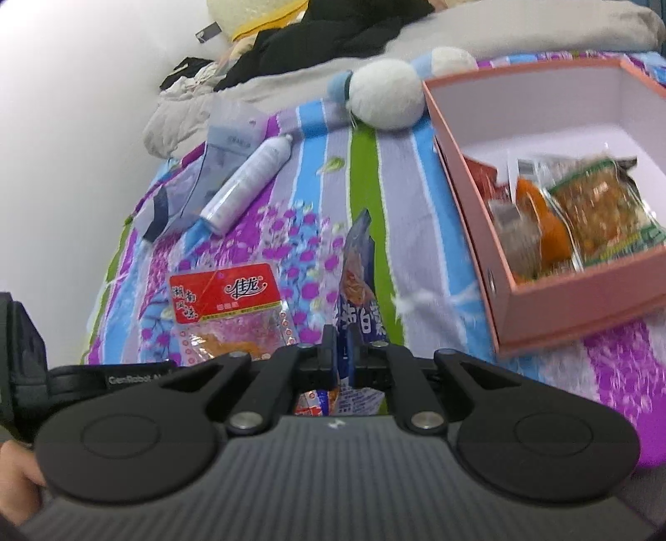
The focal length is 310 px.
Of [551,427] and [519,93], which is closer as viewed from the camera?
[551,427]

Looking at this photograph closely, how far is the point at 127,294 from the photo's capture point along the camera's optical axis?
19.43 inches

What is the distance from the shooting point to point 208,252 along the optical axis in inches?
19.02

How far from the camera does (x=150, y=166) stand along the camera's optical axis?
1.41 metres

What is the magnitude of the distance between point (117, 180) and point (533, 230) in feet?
5.26

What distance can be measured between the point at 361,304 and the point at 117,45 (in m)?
2.06

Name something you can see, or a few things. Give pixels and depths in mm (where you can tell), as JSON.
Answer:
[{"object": "pink box", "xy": [554, 320], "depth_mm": 176}, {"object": "blue snack bag", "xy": [358, 283]}]

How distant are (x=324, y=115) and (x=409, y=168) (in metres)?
0.23

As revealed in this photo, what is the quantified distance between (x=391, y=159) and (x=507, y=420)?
0.44 meters

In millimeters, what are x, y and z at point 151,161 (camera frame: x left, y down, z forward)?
(1024, -525, 1415)

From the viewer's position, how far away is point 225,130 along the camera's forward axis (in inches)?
19.14

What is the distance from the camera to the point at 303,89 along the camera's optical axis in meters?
0.62

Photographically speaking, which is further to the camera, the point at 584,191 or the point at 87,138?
the point at 87,138

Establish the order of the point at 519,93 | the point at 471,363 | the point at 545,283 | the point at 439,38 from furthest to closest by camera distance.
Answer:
1. the point at 439,38
2. the point at 519,93
3. the point at 545,283
4. the point at 471,363

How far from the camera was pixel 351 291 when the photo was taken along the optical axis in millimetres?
139

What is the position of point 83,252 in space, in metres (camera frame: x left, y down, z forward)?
(1.069, -0.019, 0.968)

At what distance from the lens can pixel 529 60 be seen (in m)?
0.42

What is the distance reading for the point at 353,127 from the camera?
54.6cm
